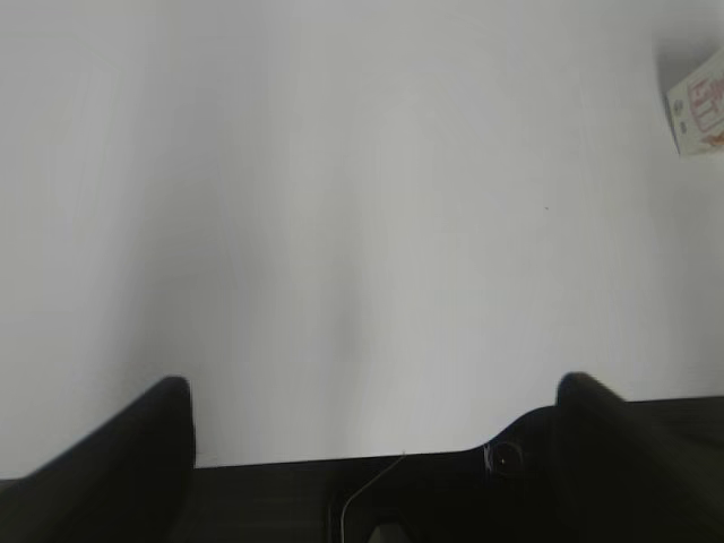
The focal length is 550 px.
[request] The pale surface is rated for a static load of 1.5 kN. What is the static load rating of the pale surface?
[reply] 1.5 kN
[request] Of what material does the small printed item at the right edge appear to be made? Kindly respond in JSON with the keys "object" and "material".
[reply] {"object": "small printed item at the right edge", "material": "apparently cardboard or paper"}
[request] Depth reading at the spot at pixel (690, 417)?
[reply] 0.348m
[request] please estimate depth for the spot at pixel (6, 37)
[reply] 0.389m
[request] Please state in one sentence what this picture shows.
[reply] The picture shows a mostly empty pale surface viewed from above, with part of a small printed item at the right edge and two dark gripper fingers at the bottom.
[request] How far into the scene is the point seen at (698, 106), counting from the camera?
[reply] 0.365m
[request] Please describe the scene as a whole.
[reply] A smooth, whitish surface fills most of the view and is almost entirely bare, apart from a pale item with reddish printing that is cut off by the upper right edge. Two blurred, dark gripper fingers intrude from the lower left and lower right corners. Beyond the near edge of the surface lies a dark area in which a thin, light-coloured strand or cable is visible.
